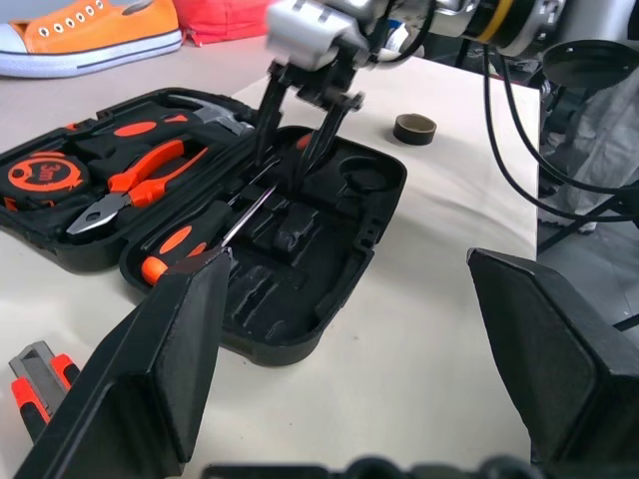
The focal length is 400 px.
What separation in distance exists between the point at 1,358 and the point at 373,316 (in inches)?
8.11

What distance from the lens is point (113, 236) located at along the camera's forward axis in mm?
247

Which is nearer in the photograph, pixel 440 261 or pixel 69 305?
pixel 69 305

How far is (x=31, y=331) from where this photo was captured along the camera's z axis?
21.3 centimetres

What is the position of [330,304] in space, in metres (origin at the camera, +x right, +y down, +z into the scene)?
(0.007, 0.037, 0.235)

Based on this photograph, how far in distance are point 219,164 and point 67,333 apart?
0.536 feet

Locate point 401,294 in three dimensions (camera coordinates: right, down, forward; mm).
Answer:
(56, 36, 271)

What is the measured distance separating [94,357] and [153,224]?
0.704 ft

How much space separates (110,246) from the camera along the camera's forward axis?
0.802 ft

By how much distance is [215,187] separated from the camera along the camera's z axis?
0.306 meters

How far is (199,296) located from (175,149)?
0.937 ft

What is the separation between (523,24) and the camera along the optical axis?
10.44 inches

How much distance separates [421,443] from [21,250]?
0.271 meters

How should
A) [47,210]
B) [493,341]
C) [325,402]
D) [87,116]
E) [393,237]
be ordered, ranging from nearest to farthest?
1. [493,341]
2. [325,402]
3. [47,210]
4. [393,237]
5. [87,116]

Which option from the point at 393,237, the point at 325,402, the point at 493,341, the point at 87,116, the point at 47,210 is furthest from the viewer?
the point at 87,116

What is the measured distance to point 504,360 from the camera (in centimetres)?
8.5

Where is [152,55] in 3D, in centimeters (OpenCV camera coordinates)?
(-23.4, -26.3, 54.2)

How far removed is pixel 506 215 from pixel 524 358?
0.319m

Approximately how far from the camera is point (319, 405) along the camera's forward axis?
20.6 centimetres

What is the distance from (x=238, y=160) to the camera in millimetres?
331

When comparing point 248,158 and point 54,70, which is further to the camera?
point 54,70

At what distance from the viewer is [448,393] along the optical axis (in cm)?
22.1
